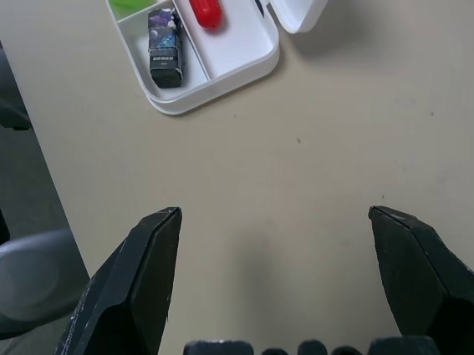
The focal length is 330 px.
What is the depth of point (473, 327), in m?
0.073
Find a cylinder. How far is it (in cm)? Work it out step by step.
Pixel: (206, 12)
Edge pixels: (195, 15), (221, 15)
Size in pixels = 221 - 195 = 26 px
True size ≈ 1.6 cm
Depth = focal length · true size / size in pixels = 330 · 1.6 / 26 = 20.3 cm
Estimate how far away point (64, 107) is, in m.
0.204
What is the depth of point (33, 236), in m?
0.342
